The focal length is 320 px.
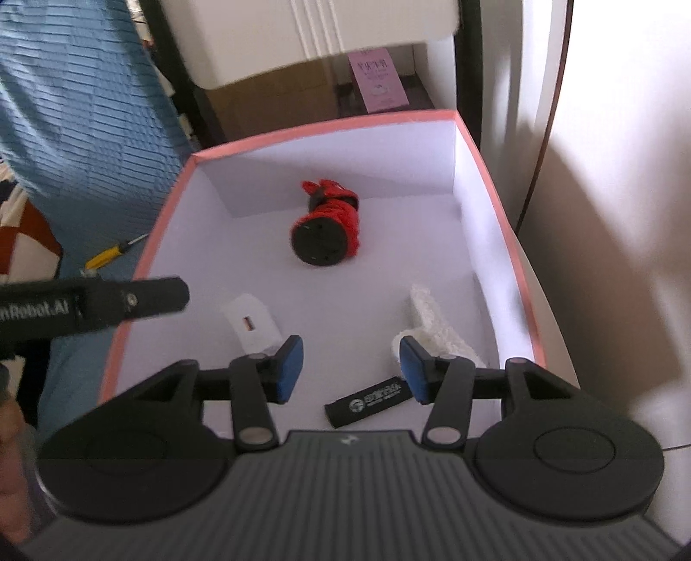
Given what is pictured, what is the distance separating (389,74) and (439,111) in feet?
2.98

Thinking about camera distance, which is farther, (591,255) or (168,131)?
(168,131)

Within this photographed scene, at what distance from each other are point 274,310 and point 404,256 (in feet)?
0.49

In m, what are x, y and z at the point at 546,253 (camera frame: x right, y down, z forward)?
(0.276, -0.016, 0.383)

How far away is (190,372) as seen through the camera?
0.258 ft

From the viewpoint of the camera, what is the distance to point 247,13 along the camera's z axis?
0.23m

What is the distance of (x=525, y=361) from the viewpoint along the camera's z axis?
8.2 cm

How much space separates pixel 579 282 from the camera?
1.013ft

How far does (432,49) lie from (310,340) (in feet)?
3.29

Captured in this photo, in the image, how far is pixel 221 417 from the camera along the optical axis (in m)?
0.27

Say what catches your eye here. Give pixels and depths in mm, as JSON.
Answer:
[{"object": "black tag", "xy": [369, 401], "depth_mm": 250}, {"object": "red toy", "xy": [328, 229], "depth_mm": 306}, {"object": "plush", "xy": [436, 328], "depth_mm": 249}]

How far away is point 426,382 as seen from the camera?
8.7 centimetres

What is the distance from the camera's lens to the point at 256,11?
0.23 meters

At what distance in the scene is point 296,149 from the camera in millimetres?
330

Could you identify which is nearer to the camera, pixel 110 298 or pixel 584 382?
pixel 110 298

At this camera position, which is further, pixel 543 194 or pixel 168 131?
pixel 543 194

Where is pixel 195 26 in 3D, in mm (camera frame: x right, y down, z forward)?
(-159, -247, 230)

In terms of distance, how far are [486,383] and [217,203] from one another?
37.5 cm
